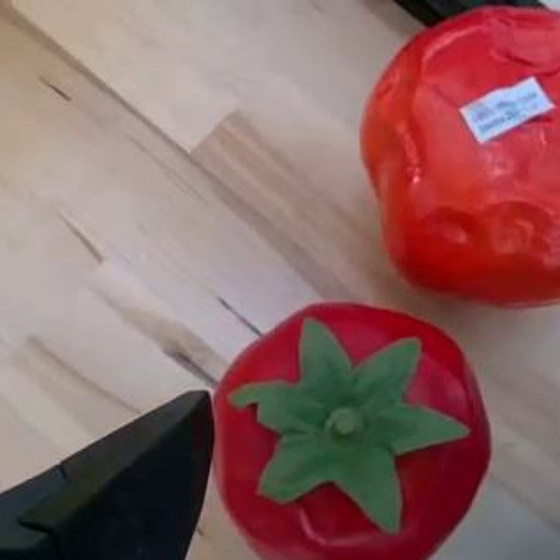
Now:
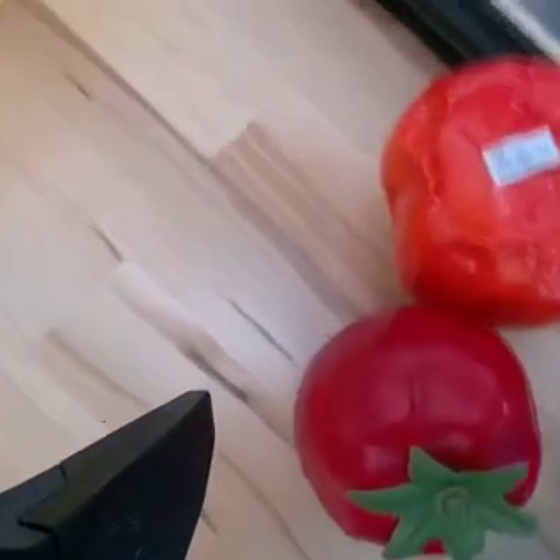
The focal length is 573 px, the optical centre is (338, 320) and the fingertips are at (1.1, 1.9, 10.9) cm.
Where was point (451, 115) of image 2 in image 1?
[425, 73]
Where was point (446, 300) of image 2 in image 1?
[436, 279]
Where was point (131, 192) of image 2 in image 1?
[110, 191]
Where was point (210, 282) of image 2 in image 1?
[195, 278]
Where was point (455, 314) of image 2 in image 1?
[448, 293]
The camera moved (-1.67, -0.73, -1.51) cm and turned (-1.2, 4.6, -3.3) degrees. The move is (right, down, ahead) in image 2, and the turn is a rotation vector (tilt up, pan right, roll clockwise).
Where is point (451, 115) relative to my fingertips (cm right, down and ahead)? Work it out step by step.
Match in image 1: (425, 73)
Lens distortion: small
Corrected for the turn = (425, 73) rotated by (1.2, -4.6, 3.3) degrees = (393, 65)
Disparity in x = 393 - 451 = -58 px
Pixels from centre = 393 - 338 = 55 px
Depth = (focal length * move right - pixels from centre * move ahead) / disparity = (573 * (-1.67) - 55 * (-1.51)) / (-58) = (-956.91 - (-83.05)) / (-58) = -873.86 / (-58) = 15.1 cm
Right of the camera = (x - centre x) * depth / focal length = (451 - 338) * 15.1 / 573 = 3.0 cm
Down from the camera = (y - centre y) * depth / focal length = (115 - 320) * 15.1 / 573 = -5.4 cm
From the fingertips = (right, down, depth) - fingertips = (3.0, -5.4, 15.1) - (1.1, 1.9, 10.9) = (1.9, -7.3, 4.2) cm
Between the fingers? no
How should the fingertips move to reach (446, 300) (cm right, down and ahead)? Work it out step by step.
Match in image 1: (436, 279)
Lens distortion: small
Corrected for the turn = (436, 279) rotated by (1.2, -4.6, 3.3) degrees = (392, 272)
Disparity in x = 392 - 446 = -54 px
Pixels from centre = 392 - 338 = 54 px
Depth = (focal length * move right - pixels from centre * move ahead) / disparity = (573 * (-1.67) - 54 * (-1.51)) / (-54) = (-956.91 - (-81.54)) / (-54) = -875.37 / (-54) = 16.2 cm
Right of the camera = (x - centre x) * depth / focal length = (446 - 338) * 16.2 / 573 = 3.1 cm
Down from the camera = (y - centre y) * depth / focal length = (300 - 320) * 16.2 / 573 = -0.6 cm
From the fingertips = (right, down, depth) - fingertips = (3.1, -0.6, 16.2) - (1.1, 1.9, 10.9) = (2.0, -2.5, 5.3) cm
Between the fingers? no
